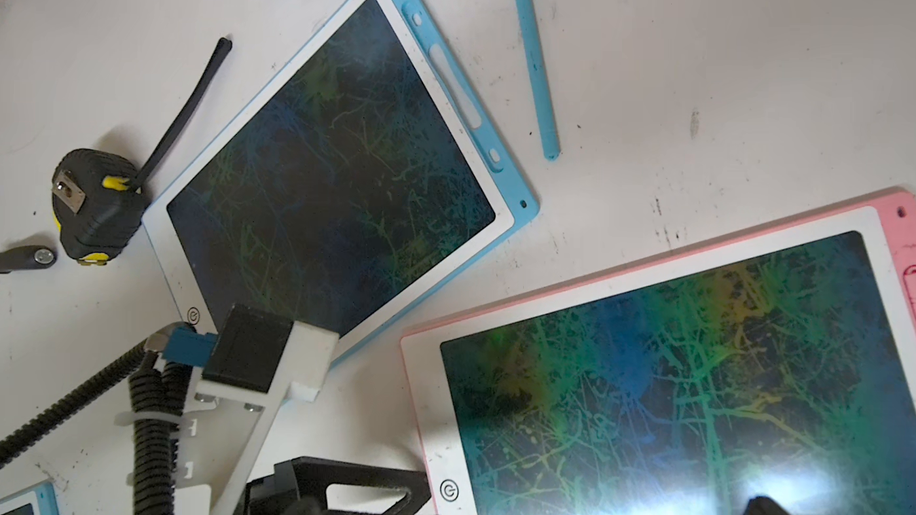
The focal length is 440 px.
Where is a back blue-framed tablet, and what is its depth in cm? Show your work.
Position in the image: (357, 184)
Edge pixels: (258, 95), (414, 306)
Apparent size = √((414 - 258)² + (306 - 95)²) = 262 px
Real size ≈ 18.6 cm
Distance from the camera = focal length × real size / apparent size = 440 × 18.6 / 262 = 31.2 cm
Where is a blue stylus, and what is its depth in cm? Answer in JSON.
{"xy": [528, 21], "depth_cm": 25.3}
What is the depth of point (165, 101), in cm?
34.4
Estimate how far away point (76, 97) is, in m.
0.376
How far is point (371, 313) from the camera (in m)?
0.287
